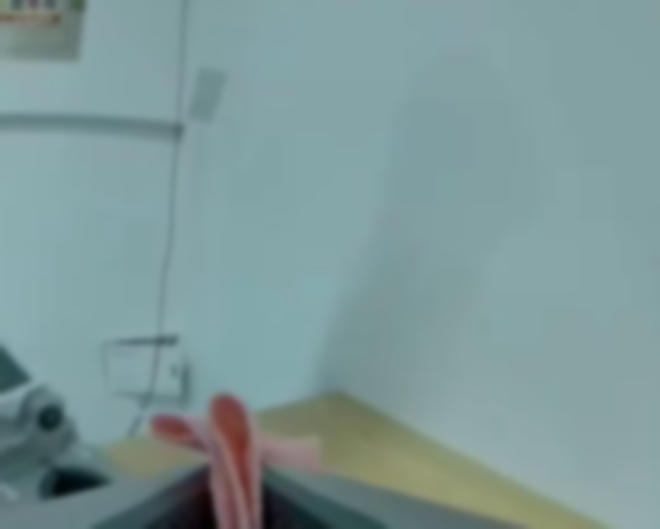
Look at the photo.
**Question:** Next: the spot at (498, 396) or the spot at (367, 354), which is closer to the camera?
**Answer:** the spot at (498, 396)

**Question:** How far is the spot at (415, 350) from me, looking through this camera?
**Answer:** around 55.1 centimetres

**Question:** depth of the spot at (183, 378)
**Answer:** around 115.1 centimetres

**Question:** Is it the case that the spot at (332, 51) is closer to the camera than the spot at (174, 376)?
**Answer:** yes

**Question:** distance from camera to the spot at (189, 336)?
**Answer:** around 118.3 centimetres

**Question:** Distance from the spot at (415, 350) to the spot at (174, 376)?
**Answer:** around 92.7 centimetres

